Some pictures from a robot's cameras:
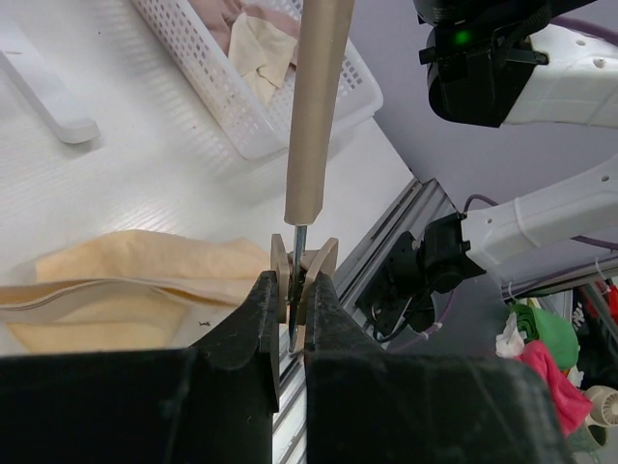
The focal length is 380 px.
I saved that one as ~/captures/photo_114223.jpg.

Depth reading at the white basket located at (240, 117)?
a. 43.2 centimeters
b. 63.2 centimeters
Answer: a
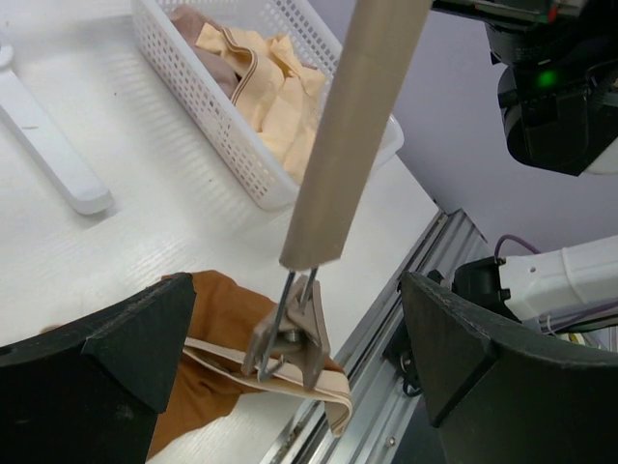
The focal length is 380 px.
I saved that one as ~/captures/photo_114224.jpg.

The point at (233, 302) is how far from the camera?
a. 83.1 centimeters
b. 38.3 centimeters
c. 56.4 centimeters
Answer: b
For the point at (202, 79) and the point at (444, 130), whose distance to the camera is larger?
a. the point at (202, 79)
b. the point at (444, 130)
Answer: b
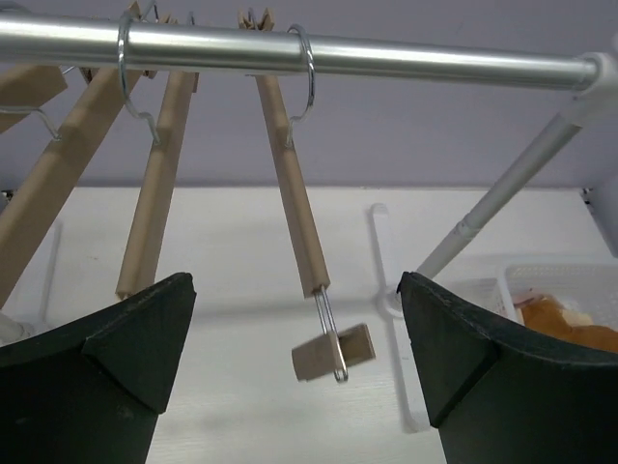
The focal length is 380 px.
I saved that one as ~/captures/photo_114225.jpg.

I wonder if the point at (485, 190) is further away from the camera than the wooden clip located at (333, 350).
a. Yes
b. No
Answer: a
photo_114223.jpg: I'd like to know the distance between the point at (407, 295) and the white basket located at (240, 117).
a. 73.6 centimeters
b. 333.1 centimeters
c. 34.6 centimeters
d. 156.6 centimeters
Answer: c
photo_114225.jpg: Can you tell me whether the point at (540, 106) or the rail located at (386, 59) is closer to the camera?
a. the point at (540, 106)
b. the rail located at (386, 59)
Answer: b
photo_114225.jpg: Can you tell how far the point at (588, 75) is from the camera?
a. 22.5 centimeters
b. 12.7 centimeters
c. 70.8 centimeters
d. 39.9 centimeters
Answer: a
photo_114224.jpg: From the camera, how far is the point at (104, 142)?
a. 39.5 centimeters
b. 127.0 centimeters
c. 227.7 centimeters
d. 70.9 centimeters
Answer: a
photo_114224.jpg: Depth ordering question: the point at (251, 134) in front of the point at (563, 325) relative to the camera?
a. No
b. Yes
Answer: b
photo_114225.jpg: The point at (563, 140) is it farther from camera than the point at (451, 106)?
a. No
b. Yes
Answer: a
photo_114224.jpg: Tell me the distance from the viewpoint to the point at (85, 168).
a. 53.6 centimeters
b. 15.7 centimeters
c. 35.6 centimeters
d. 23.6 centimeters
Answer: c
